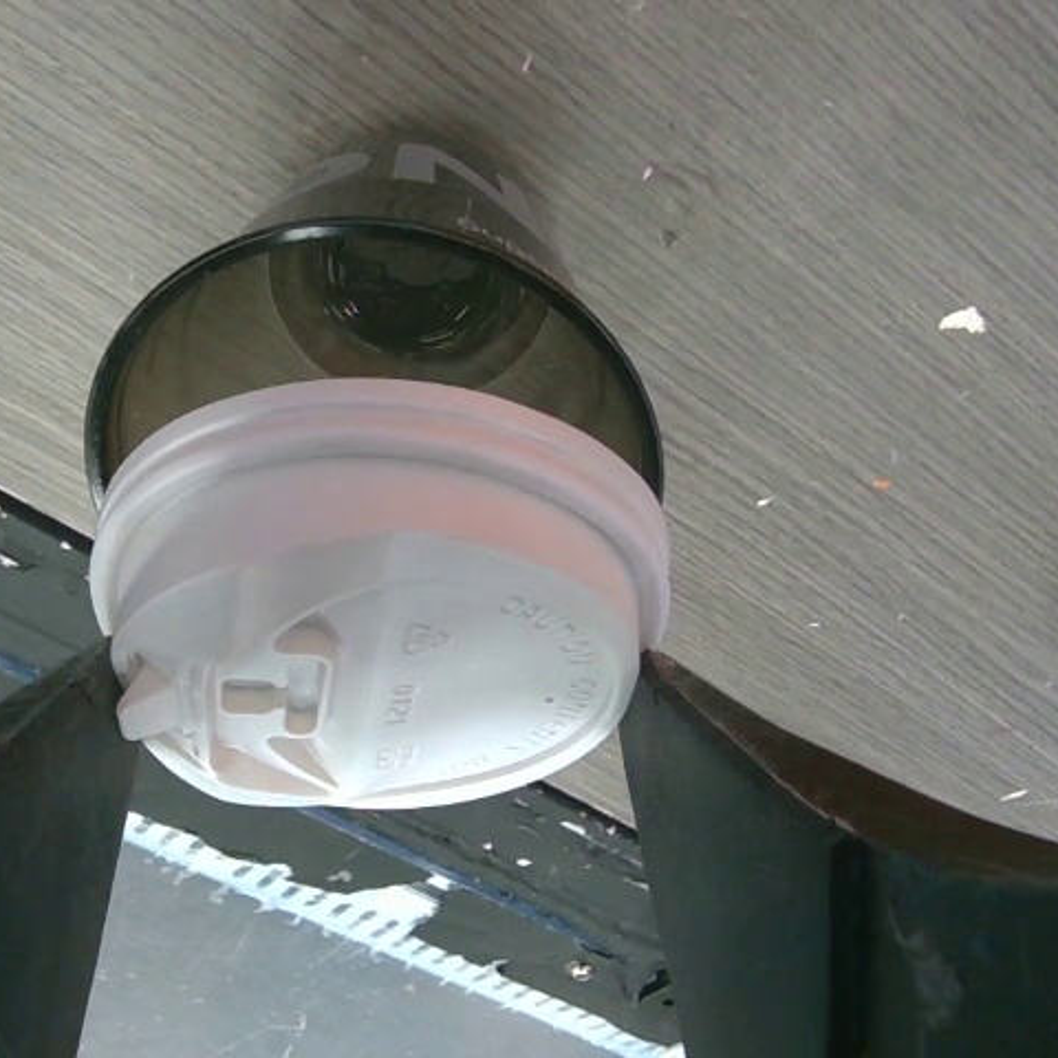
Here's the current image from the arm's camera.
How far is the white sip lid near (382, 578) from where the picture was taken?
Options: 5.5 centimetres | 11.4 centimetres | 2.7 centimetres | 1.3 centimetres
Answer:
11.4 centimetres
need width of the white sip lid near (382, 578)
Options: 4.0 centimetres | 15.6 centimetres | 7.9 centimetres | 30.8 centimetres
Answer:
7.9 centimetres
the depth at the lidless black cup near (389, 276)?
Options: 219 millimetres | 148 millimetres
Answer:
148 millimetres
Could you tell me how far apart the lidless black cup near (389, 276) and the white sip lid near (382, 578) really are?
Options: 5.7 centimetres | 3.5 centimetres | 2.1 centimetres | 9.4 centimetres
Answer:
5.7 centimetres
